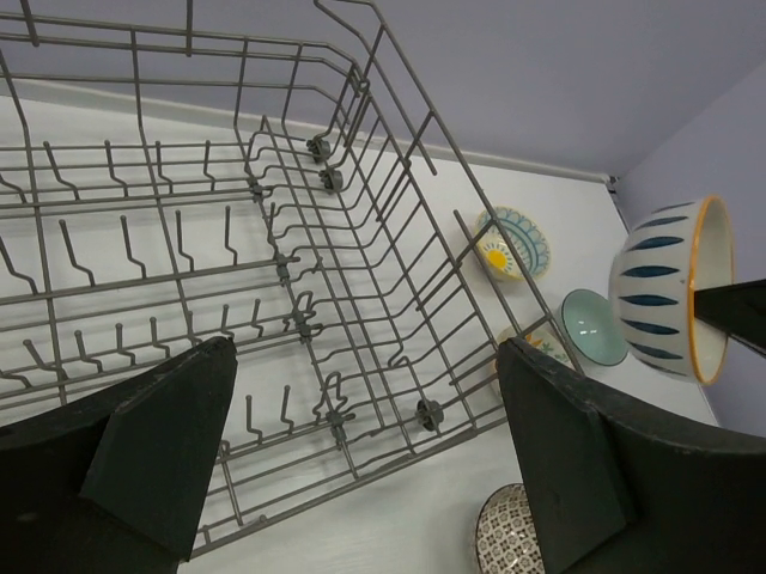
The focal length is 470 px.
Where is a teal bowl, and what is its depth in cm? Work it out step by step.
Location: (587, 317)
Opposite edges: (573, 290), (610, 365)
Span in pixels = √((610 - 573)² + (365 - 290)²) = 84 px
Physical span ≈ 11.2 cm
Depth = focal length · physical span / span in pixels = 470 · 11.2 / 84 = 62.7 cm
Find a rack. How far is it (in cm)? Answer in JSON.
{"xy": [265, 233], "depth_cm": 53.6}
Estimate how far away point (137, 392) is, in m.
0.096
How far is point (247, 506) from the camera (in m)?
0.426
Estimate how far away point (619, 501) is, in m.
0.074
